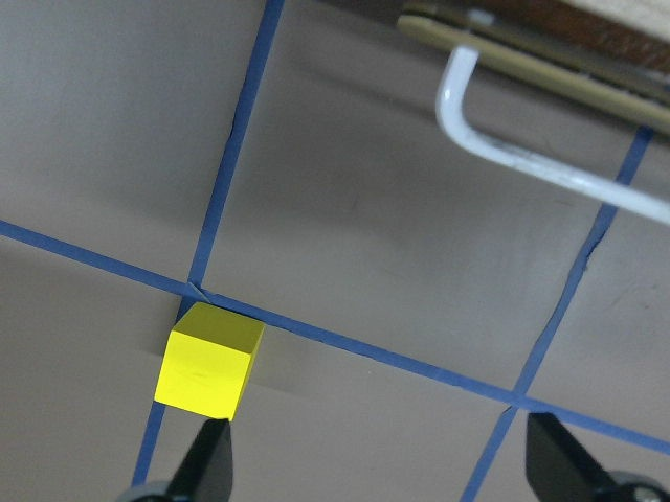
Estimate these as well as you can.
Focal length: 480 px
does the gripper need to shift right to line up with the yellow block No
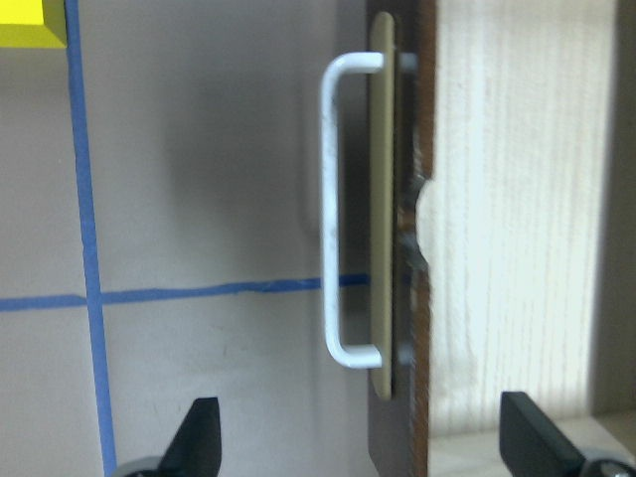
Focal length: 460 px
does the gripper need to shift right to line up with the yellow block No
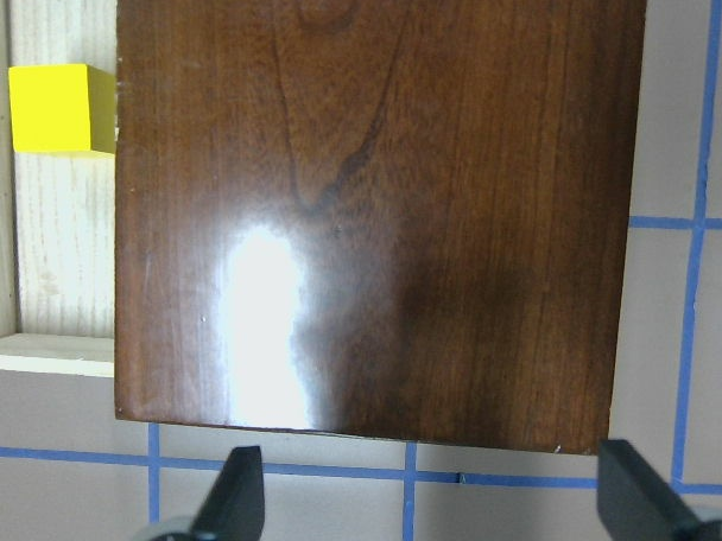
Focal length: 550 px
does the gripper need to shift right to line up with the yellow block No
